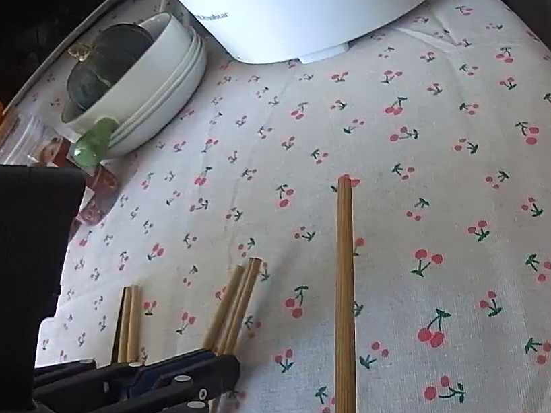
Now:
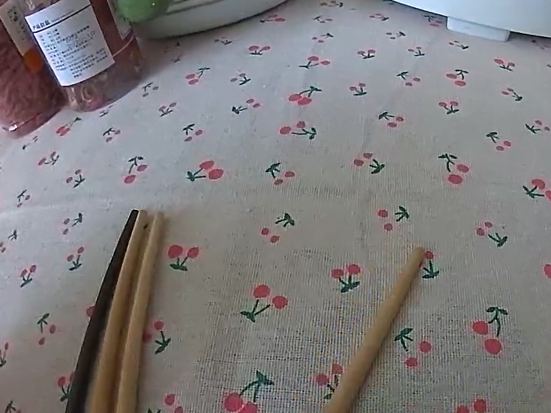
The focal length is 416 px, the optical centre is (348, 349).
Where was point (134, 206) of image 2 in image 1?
[124, 284]
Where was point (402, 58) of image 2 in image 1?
[262, 114]
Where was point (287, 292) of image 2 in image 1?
[194, 313]
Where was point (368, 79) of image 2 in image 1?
[240, 144]
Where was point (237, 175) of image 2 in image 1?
[170, 249]
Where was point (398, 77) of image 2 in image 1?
[257, 134]
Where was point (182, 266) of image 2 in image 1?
[150, 313]
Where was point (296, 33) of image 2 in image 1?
[200, 122]
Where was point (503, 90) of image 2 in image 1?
[332, 105]
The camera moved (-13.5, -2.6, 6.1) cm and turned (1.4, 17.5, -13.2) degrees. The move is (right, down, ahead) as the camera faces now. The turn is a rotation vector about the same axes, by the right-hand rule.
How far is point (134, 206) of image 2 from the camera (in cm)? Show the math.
Match in image 1: (124, 284)
Lens distortion: too large to triangulate
Depth ≈ 16.1 cm
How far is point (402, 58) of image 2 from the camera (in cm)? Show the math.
Match in image 1: (262, 114)
Lens distortion: too large to triangulate
Depth ≈ 19.5 cm
